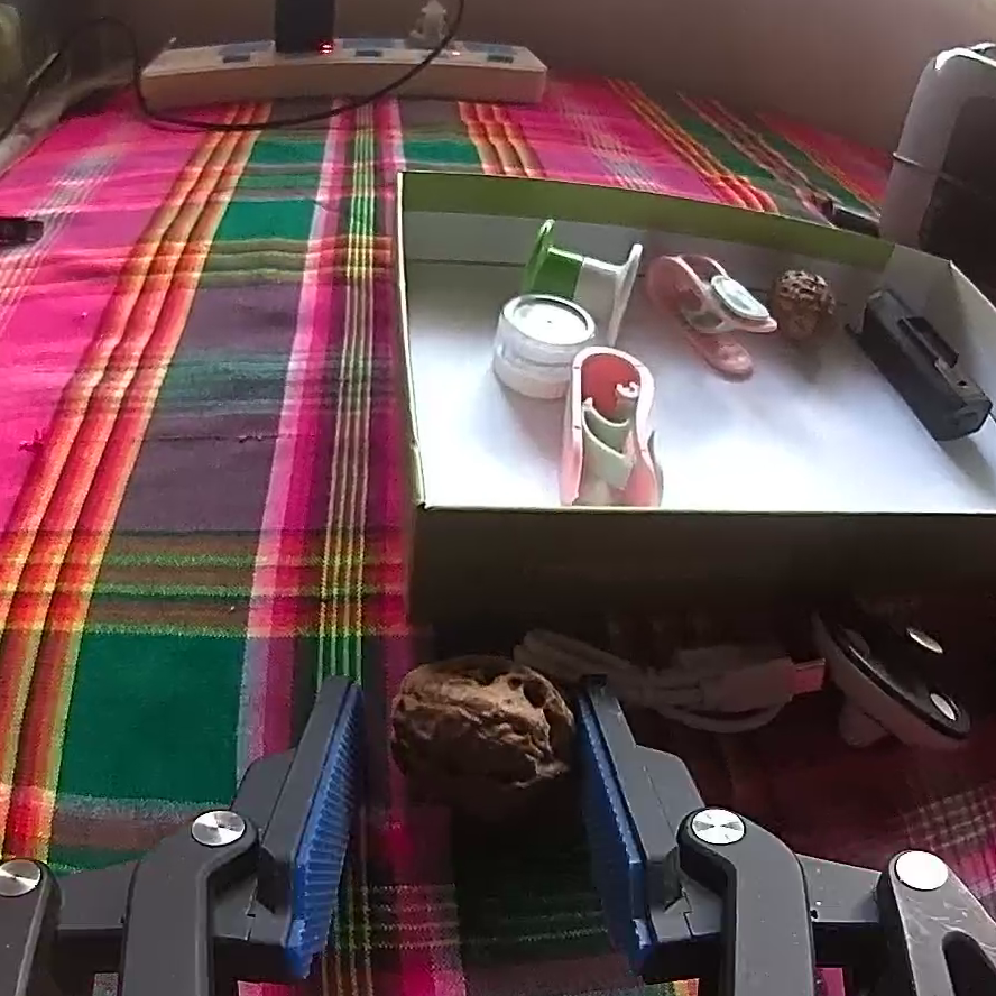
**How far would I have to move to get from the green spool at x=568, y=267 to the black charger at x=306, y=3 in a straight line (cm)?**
That's roughly 30.8 cm.

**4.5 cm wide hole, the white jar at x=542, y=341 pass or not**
yep

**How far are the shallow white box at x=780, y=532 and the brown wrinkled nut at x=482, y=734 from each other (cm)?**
I'd say 7.0 cm.

